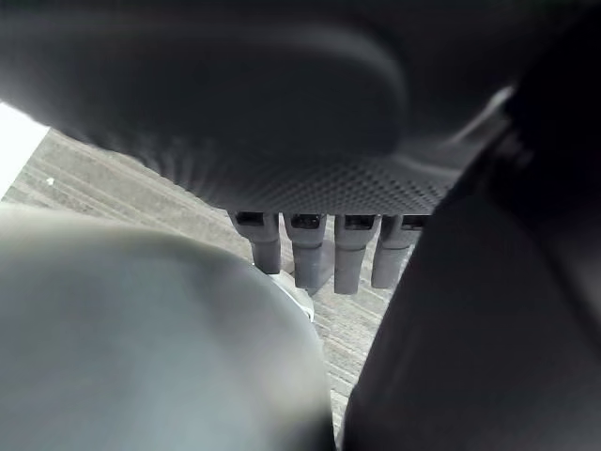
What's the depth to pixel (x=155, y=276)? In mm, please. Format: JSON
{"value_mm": 105}
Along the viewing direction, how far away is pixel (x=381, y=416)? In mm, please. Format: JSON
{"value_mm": 66}
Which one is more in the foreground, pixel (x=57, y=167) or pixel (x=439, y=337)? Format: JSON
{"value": "pixel (x=439, y=337)"}
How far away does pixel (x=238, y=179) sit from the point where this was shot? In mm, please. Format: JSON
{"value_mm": 72}
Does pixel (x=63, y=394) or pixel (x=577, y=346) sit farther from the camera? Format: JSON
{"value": "pixel (x=63, y=394)"}
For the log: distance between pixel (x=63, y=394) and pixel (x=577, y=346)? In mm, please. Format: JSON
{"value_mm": 106}
